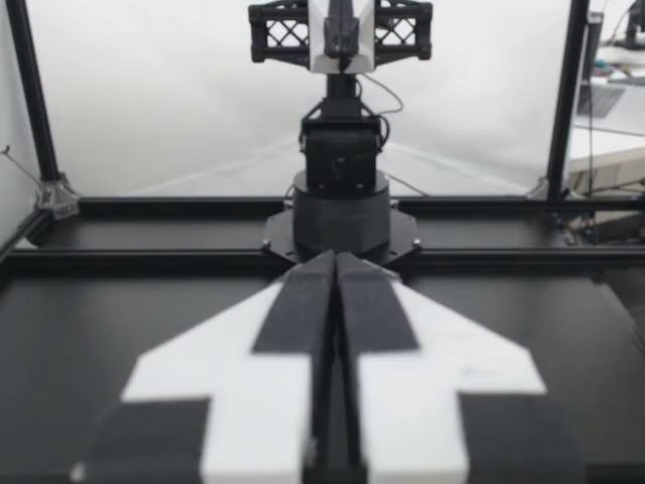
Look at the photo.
Along the camera's viewing axis, point (56, 208) is 91 cm out.
In this image, the depth of point (138, 77) is roughly 92 cm.
Relative to the camera, point (221, 157) sits at a depth of 101 cm.
